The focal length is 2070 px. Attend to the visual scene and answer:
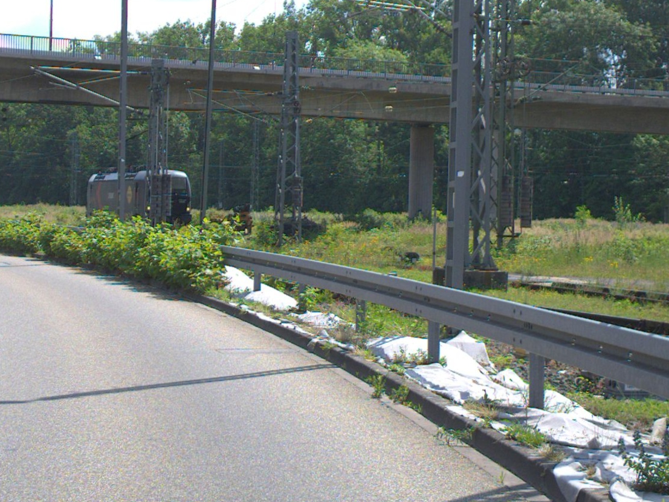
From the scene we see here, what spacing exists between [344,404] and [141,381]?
238cm

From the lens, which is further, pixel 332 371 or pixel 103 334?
pixel 103 334

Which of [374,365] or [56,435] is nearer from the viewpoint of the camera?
[56,435]

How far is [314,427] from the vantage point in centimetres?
1394

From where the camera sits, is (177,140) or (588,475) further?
(177,140)

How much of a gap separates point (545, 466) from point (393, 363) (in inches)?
265

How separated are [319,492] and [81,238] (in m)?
37.9

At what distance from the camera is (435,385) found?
52.1ft

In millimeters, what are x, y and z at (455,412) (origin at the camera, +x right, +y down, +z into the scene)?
(831, 1102, 14277)

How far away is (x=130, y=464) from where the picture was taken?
11849 mm

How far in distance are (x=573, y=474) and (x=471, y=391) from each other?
4683mm

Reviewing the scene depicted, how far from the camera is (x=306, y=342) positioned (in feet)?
72.8

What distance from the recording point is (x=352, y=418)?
47.7 feet

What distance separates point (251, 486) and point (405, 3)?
3475 centimetres

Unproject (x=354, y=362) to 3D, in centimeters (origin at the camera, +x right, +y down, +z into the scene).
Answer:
(18, 103, 1925)

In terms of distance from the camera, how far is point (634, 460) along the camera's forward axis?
37.7ft

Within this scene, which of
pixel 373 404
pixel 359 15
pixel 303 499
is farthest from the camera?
pixel 359 15

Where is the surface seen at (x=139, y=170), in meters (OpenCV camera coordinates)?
(-4.72, -1.93, 50.02)

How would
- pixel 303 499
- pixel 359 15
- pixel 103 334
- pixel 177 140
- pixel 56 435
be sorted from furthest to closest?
pixel 177 140 → pixel 359 15 → pixel 103 334 → pixel 56 435 → pixel 303 499

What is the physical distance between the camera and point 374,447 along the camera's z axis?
12.9 meters

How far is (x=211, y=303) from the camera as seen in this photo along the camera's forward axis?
97.7ft

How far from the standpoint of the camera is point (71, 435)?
13304 mm

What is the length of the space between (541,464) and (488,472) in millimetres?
353
